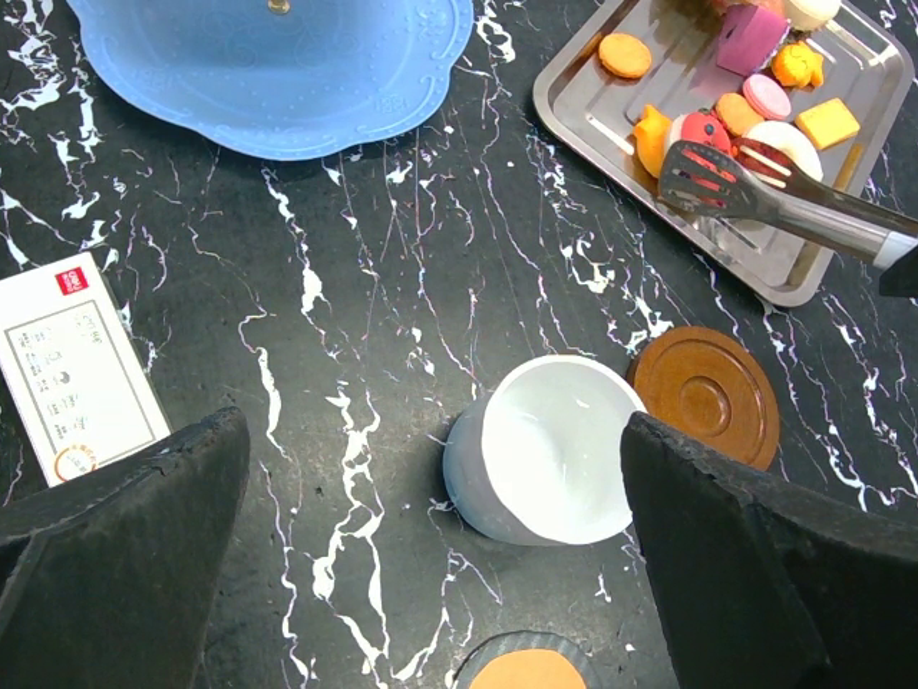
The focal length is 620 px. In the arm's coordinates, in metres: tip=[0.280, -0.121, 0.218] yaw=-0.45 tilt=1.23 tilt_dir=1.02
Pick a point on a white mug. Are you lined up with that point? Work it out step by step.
White mug: at (532, 474)
Going straight down, the gripper lands at: (339, 505)
Gap right in the image ≈ 0.095 m
Gap up in the image ≈ 0.013 m
Image right, in the arm's axes = (cos(yaw), sin(yaw)) = (cos(-0.45), sin(-0.45)) = (0.900, -0.435)
Image up, in the arm's axes = (-sin(yaw), cos(yaw)) = (0.435, 0.900)
Move = gap right · image right + gap up · image up = 0.095 · (0.900, -0.435) + 0.013 · (0.435, 0.900) = (0.091, -0.030) m
New position = tip + move = (0.280, -0.121) + (0.091, -0.030) = (0.371, -0.151) m
Distance to move = √(0.091² + (-0.030)²) = 0.096 m
Lined up (within 0.02 m)? 0.096 ≥ 0.02, so no
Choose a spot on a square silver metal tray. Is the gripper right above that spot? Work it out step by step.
Square silver metal tray: at (587, 101)
Going straight down, the gripper lands at: (339, 505)
Gap right in the image ≈ 0.167 m
Gap up in the image ≈ 0.301 m
Image right, in the arm's axes = (cos(yaw), sin(yaw)) = (cos(-0.45), sin(-0.45)) = (0.900, -0.435)
Image up, in the arm's axes = (-sin(yaw), cos(yaw)) = (0.435, 0.900)
Move = gap right · image right + gap up · image up = 0.167 · (0.900, -0.435) + 0.301 · (0.435, 0.900) = (0.281, 0.198) m
New position = tip + move = (0.280, -0.121) + (0.281, 0.198) = (0.561, 0.077) m
Distance to move = √(0.281² + 0.198²) = 0.344 m
Lined up (within 0.02 m)? 0.344 ≥ 0.02, so no
